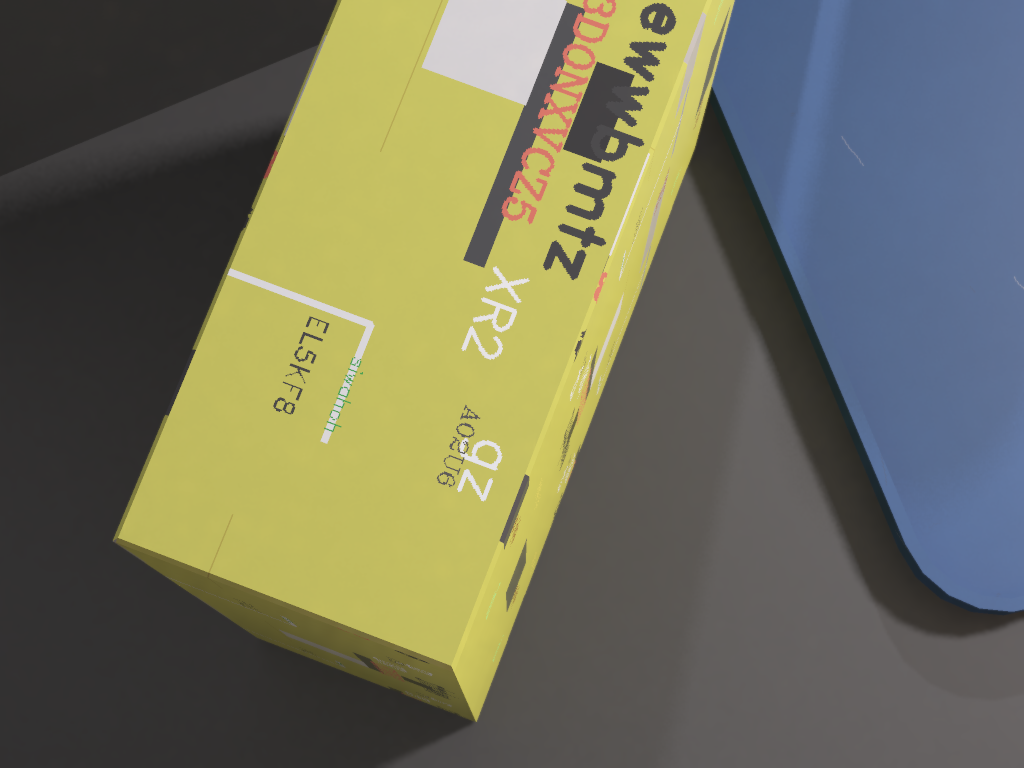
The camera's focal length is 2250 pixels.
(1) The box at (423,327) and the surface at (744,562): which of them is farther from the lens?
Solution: surface at (744,562)
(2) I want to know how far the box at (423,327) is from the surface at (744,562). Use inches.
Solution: 8.9
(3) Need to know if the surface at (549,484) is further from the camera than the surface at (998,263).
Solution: No.
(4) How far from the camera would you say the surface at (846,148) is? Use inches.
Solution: 23.7
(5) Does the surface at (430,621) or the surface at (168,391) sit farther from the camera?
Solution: surface at (168,391)
